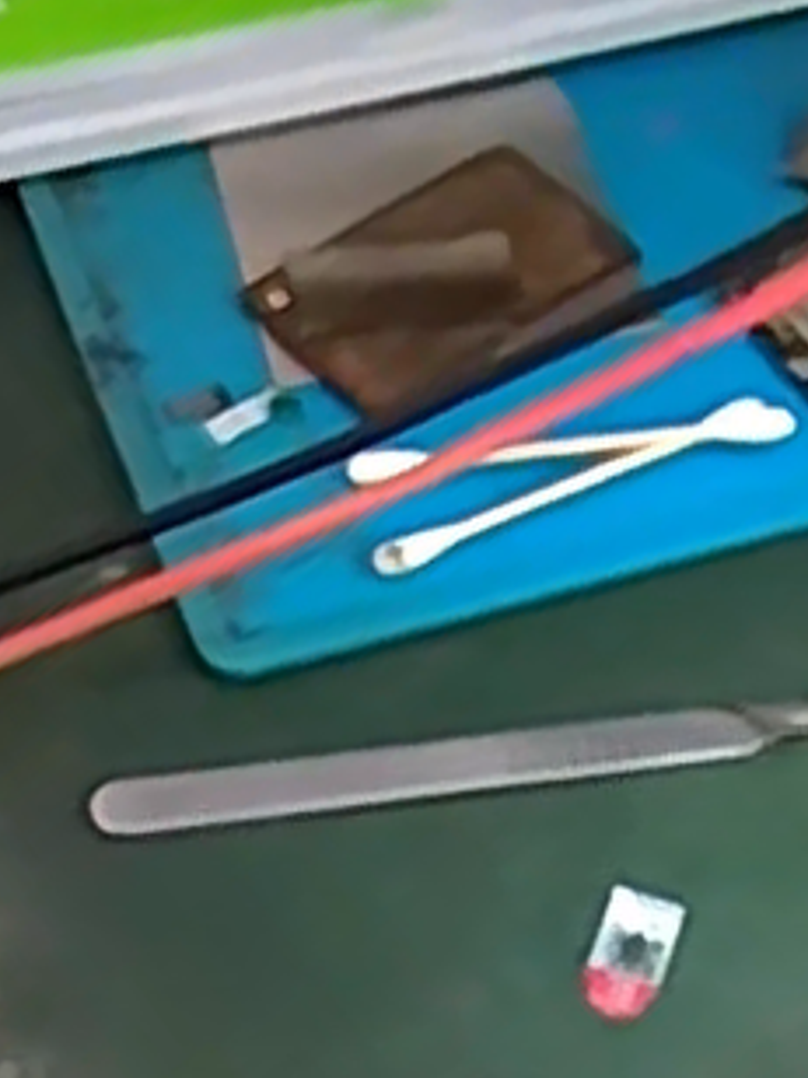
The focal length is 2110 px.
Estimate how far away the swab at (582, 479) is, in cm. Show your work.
Endpoints: (384, 541), (787, 441)
Actual size ≈ 6.5 cm
Apparent size = √((787 − 384)² + (541 − 441)²) = 415 px
Distance = focal length × actual size ÷ apparent size = 2110 × 6.5 ÷ 415 = 33.0 cm
